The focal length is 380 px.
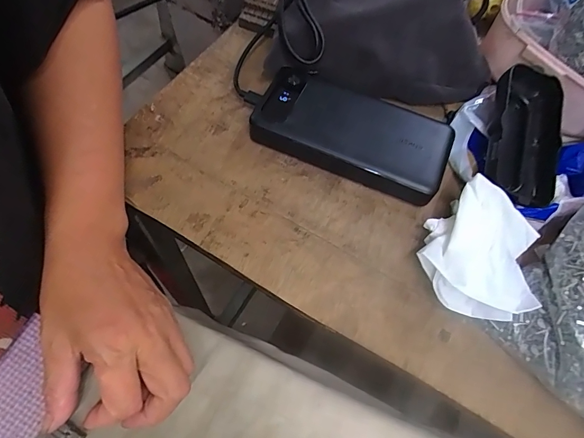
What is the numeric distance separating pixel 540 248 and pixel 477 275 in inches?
3.70

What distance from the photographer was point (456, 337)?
0.263m

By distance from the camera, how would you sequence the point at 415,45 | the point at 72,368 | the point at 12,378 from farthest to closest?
1. the point at 415,45
2. the point at 12,378
3. the point at 72,368

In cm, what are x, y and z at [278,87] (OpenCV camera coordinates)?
(-1.1, -11.1, 32.2)

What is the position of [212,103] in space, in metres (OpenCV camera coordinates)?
(-0.069, -0.100, 0.335)

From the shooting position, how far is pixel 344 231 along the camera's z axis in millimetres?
291

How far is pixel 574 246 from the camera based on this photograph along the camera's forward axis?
24.7 cm

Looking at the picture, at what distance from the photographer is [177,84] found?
341 millimetres

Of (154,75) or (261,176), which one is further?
(154,75)

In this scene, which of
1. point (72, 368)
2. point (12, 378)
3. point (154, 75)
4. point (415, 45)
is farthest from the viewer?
point (154, 75)

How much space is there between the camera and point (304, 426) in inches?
10.12

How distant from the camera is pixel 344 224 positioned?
0.294 m

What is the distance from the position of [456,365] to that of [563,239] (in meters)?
0.110

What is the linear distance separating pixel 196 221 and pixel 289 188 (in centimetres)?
7.6

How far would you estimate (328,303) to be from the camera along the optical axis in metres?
0.266

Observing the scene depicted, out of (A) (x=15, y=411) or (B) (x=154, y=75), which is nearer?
(A) (x=15, y=411)

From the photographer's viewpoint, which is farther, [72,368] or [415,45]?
[415,45]

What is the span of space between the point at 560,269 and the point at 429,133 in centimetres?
13.1

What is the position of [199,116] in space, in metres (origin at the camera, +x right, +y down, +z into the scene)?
(-0.080, -0.088, 0.329)

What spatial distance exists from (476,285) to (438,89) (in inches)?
7.27

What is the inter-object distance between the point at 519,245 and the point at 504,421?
115 millimetres

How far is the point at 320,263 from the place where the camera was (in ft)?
0.914

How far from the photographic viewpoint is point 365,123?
307 millimetres
